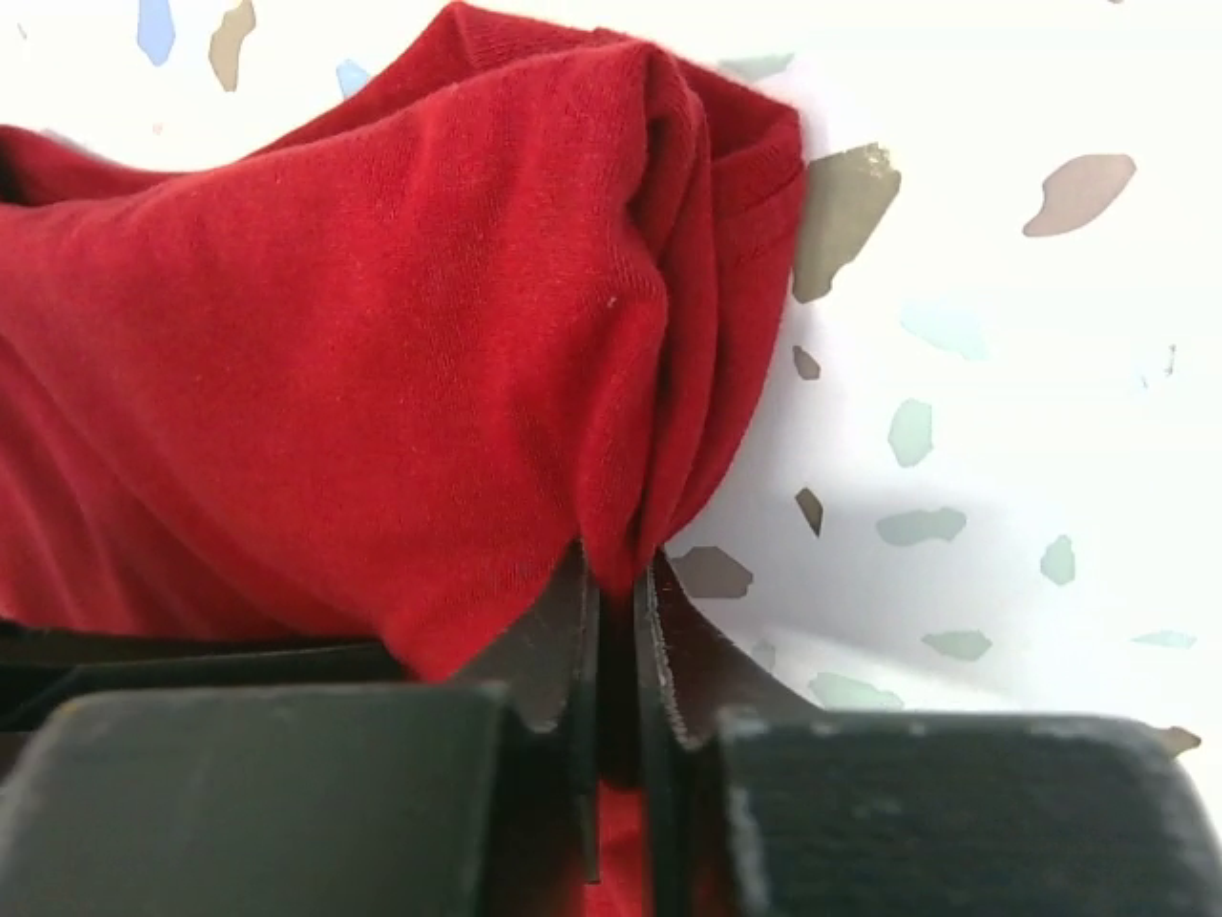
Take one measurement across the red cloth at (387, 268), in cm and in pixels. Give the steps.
Actual span ≈ 12.5 cm
Edge pixels: (339, 633), (417, 42)
Apparent span = √((417 − 339)² + (633 − 42)²) = 596 px
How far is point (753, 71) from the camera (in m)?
0.112
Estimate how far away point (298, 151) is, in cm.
12.8
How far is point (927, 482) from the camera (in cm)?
12.3
